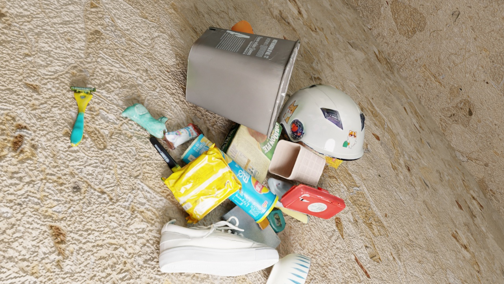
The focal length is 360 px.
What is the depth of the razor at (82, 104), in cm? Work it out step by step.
Edges: (76, 86), (76, 145)
Real size parallel to the image plane ≈ 10.2 cm
Apparent size = 145 - 86 = 59 px
Distance from the camera = focal length * real size / apparent size = 360 * 10.2 / 59 = 62.2 cm
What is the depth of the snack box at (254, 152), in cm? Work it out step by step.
Edges: (276, 121), (256, 179)
Real size parallel to the image plane ≈ 15.1 cm
Apparent size = sqrt((276 - 256)^2 + (179 - 121)^2) = 61 px
Distance from the camera = focal length * real size / apparent size = 360 * 15.1 / 61 = 89.1 cm
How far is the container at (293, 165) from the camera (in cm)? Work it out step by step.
Edges: (273, 154), (322, 172)
Real size parallel to the image plane ≈ 13.6 cm
Apparent size = sqrt((322 - 273)^2 + (172 - 154)^2) = 52 px
Distance from the camera = focal length * real size / apparent size = 360 * 13.6 / 52 = 94.2 cm
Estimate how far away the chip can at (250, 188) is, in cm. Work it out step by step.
Edges: (190, 145), (270, 212)
Real size parallel to the image plane ≈ 21.7 cm
Apparent size = sqrt((270 - 190)^2 + (212 - 145)^2) = 104 px
Distance from the camera = focal length * real size / apparent size = 360 * 21.7 / 104 = 75.1 cm
